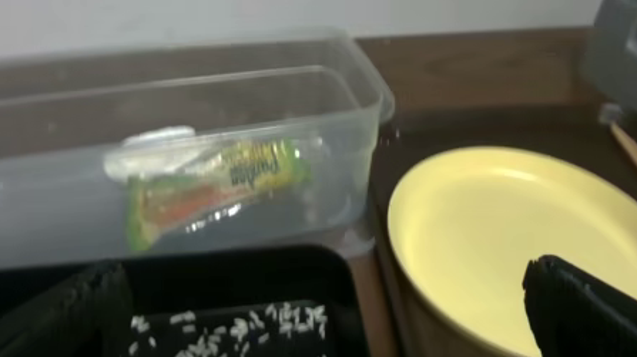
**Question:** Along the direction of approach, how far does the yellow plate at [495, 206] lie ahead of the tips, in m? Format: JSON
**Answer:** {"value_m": 0.214}

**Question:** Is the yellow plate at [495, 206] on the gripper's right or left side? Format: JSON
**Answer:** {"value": "right"}

